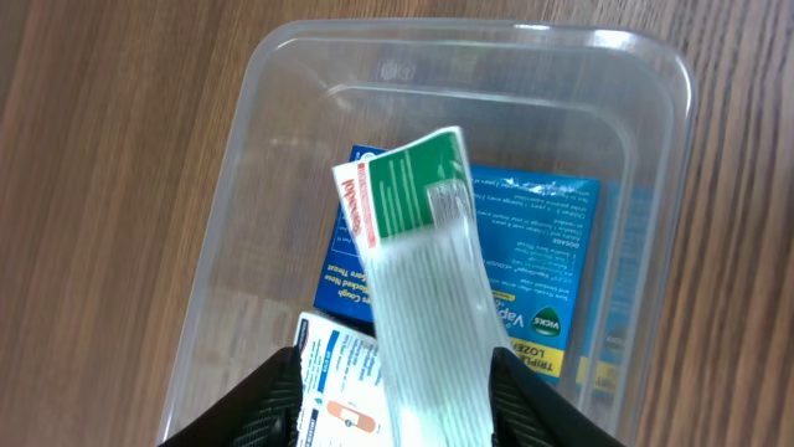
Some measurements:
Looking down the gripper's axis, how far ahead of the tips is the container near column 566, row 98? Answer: Around 13.2 cm
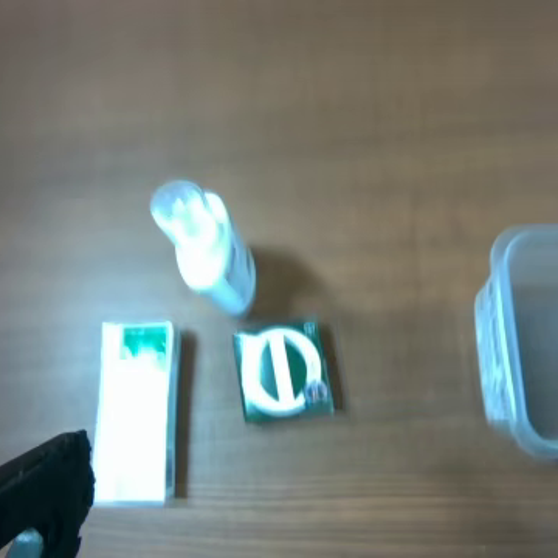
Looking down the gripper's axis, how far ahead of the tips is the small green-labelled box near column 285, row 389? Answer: Around 20.7 cm
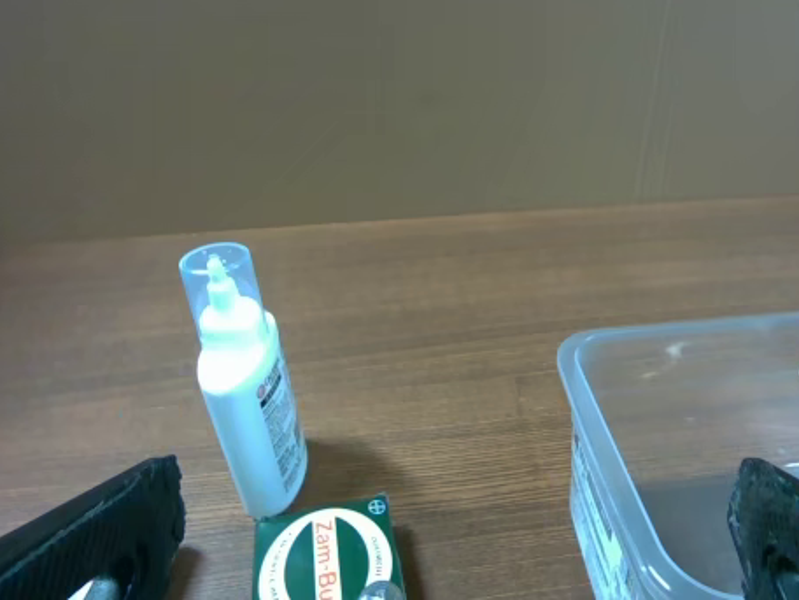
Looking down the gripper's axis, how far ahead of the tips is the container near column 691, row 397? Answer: Around 17.2 cm
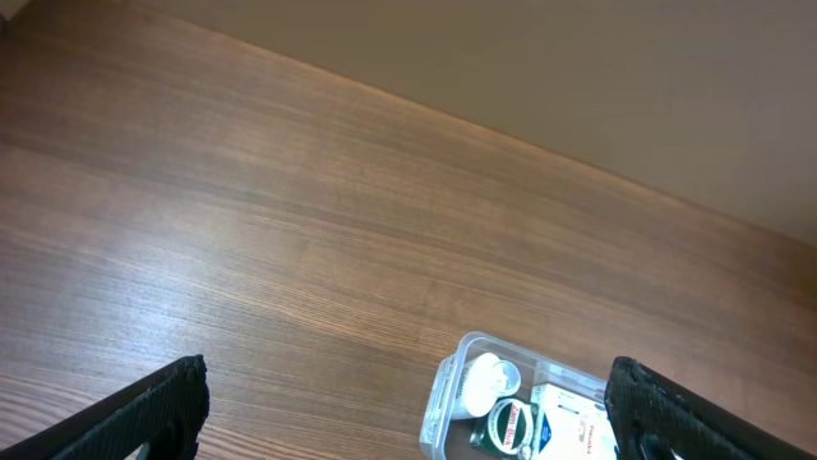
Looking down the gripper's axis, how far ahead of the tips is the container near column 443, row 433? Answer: Around 20.3 cm
